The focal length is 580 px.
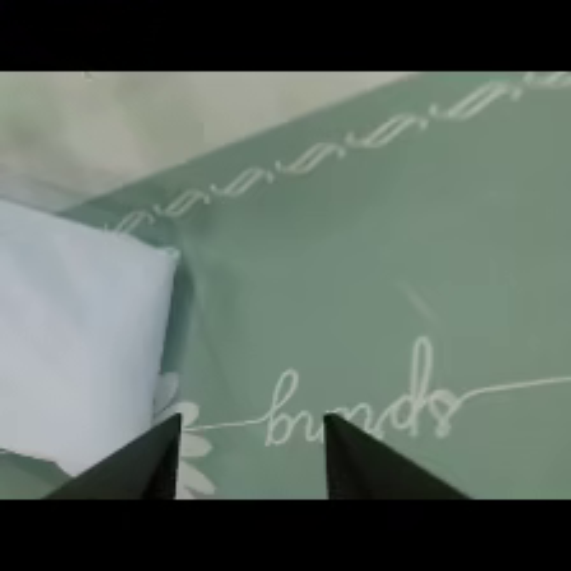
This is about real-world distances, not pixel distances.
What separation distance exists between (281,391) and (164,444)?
0.141 meters

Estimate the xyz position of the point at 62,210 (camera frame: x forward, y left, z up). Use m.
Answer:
(0.345, 0.110, 0.063)

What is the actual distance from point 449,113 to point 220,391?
0.175 meters

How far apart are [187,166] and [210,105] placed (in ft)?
0.106

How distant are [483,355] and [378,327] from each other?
4.6cm

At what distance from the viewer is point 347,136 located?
0.261 m

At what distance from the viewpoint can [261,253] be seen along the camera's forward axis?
0.290 m

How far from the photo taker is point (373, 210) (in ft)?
0.853

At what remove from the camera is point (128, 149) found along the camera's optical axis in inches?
12.43

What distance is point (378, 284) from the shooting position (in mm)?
264

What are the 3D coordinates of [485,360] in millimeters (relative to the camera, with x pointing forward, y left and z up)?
(247, -100, -18)

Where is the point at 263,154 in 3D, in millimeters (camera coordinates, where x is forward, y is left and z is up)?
(280, -8, 78)

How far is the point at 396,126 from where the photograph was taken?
0.251 m

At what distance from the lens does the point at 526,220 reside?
9.11 inches

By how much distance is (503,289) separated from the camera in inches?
9.42

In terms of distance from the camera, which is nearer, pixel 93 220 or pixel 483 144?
pixel 483 144

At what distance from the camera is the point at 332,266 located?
0.898 feet

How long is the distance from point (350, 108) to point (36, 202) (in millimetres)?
199

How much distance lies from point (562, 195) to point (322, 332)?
0.379ft
